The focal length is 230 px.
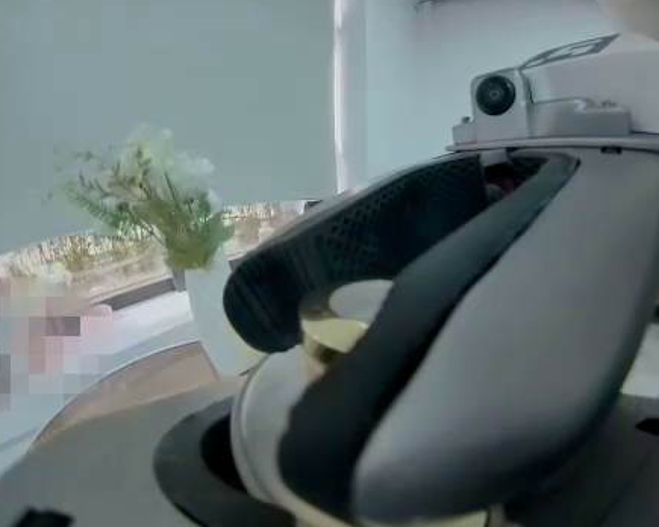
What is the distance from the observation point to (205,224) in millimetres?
295

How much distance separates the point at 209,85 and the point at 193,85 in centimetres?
6.6

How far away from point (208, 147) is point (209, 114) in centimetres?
12.9

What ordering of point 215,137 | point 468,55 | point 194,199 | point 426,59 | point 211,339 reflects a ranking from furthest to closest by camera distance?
point 426,59 > point 468,55 > point 215,137 > point 211,339 > point 194,199

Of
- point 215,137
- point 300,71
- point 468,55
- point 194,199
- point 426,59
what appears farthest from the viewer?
point 426,59

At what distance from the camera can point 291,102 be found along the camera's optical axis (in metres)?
0.989

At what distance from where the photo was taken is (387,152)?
54.17 inches

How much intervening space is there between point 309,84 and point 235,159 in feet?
2.014

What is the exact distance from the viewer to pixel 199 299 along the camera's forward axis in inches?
11.93

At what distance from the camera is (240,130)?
849 mm

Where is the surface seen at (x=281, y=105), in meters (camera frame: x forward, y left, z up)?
(0.953, 0.250, 0.737)

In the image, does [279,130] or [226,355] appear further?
[279,130]

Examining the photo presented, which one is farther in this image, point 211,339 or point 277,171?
point 277,171

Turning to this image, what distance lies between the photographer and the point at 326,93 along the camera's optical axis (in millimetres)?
1135

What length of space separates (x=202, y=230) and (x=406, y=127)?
1798 millimetres

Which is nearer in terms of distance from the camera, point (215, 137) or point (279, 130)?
point (215, 137)

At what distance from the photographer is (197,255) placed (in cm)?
28.4

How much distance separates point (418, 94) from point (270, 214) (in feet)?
5.650

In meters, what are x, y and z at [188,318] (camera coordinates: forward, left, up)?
(0.671, 0.442, -0.171)

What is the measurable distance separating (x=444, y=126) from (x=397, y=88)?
620 millimetres

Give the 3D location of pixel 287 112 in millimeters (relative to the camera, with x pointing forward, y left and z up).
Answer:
(989, 225, 719)

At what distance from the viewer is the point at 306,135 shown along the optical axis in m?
1.112

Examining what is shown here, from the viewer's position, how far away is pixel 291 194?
3.676ft
